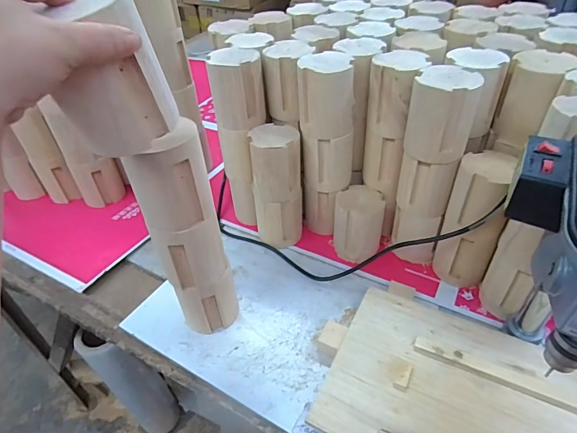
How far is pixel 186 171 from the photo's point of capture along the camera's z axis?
1.267ft

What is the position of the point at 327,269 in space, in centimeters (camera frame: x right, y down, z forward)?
(6.4, 8.7, 61.5)

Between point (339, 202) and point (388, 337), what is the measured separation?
0.215 m

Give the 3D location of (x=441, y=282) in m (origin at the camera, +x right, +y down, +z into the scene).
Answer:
(0.242, 0.104, 0.585)

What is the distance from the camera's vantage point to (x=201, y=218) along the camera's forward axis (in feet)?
1.380

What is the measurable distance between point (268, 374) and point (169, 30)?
1.923 feet

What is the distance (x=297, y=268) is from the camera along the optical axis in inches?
24.53

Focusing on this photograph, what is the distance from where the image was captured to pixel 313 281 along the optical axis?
0.604 metres

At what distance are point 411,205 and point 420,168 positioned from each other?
0.218 ft

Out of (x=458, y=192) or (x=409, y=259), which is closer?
(x=458, y=192)

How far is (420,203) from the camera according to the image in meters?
0.550

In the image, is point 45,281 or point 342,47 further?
point 45,281

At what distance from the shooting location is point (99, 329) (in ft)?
1.963

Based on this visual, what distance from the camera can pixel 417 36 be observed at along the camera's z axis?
1.860 ft

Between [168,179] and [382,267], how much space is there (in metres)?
0.375

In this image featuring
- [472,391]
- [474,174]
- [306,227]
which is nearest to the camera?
[472,391]

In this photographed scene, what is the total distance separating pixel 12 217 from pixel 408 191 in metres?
0.799

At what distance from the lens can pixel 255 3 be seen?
246.8 cm

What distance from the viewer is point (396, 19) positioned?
63.5cm

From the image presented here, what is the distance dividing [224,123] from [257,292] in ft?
0.880

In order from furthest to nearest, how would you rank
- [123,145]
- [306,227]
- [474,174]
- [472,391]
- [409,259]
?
[306,227]
[409,259]
[474,174]
[472,391]
[123,145]

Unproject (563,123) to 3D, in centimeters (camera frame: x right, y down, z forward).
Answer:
(27.4, -9.3, 36.8)

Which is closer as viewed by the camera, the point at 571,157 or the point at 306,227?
the point at 571,157
